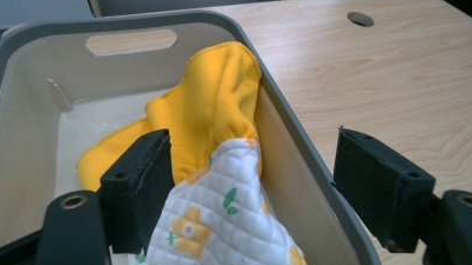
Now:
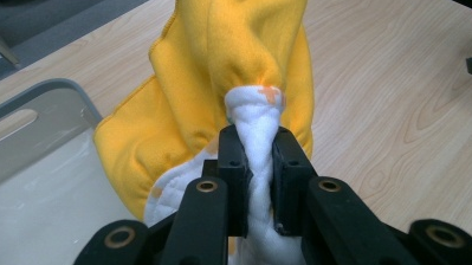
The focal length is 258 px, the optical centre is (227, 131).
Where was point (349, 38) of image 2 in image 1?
out of view
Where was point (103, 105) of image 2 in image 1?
hidden
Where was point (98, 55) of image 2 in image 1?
hidden
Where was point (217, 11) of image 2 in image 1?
moved
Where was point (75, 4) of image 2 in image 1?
[170, 2]
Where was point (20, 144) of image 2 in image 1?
[141, 66]
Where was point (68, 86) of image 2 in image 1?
[222, 25]
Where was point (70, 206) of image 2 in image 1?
hidden
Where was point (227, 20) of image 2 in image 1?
moved
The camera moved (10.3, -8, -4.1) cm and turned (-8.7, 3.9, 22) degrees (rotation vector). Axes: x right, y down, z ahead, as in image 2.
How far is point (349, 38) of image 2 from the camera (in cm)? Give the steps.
Match in image 1: out of view, so can't triangulate
Depth by eye ≈ 39.6 cm
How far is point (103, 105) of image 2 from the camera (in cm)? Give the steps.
Match in image 1: hidden, so can't triangulate
Depth by eye ≈ 35.8 cm
